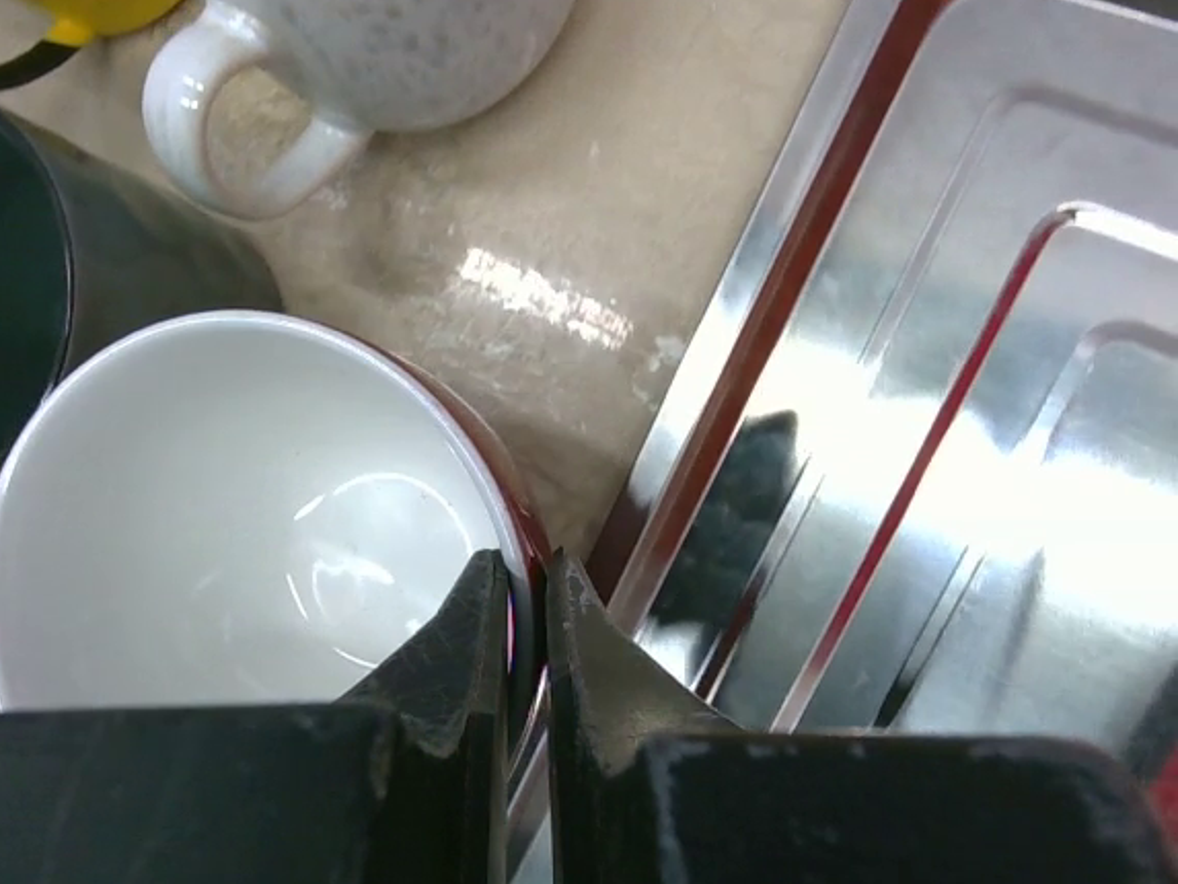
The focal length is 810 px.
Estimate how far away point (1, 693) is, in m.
0.15
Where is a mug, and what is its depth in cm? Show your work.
Position in the image: (389, 50)
Opposite edges: (144, 93), (506, 93)
Span in the image = 506 - 144 = 362 px
Physical span ~ 8.5 cm
Depth = focal length * physical span / span in the image = 810 * 8.5 / 362 = 19.0 cm
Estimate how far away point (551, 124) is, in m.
0.23
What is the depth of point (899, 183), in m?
0.20
